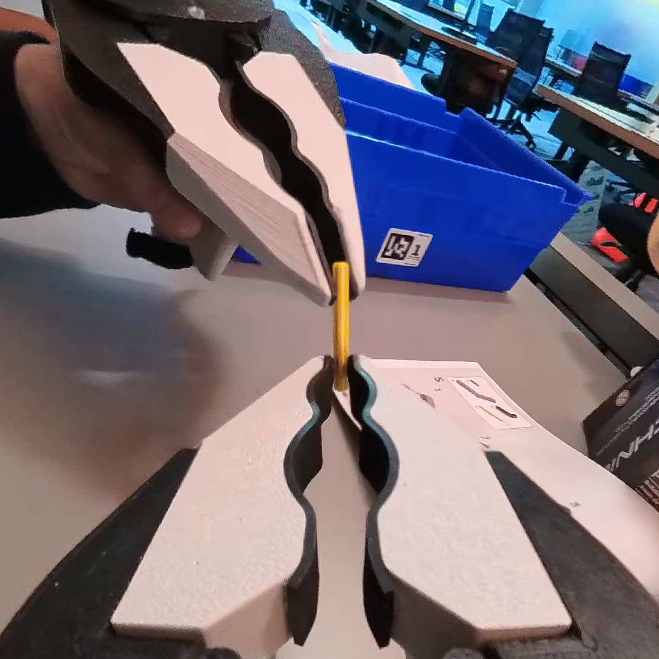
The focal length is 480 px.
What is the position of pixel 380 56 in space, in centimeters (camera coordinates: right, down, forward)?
(7.1, -35.2, 70.1)

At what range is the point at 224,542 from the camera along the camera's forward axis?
7.1 centimetres

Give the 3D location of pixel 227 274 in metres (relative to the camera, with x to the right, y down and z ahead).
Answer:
(-0.069, -0.033, 0.340)

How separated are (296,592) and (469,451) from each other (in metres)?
0.044

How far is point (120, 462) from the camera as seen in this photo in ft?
0.641

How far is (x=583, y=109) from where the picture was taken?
6.255ft

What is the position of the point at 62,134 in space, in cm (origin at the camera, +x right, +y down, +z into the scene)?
(-10.9, -7.7, 21.4)

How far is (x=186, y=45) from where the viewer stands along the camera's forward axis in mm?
186

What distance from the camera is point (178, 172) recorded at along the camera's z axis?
0.152 meters

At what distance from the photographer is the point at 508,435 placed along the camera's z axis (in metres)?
0.265

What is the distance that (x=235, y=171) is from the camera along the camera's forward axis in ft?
0.481

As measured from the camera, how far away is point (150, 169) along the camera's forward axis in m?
0.191

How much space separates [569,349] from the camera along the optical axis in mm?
411
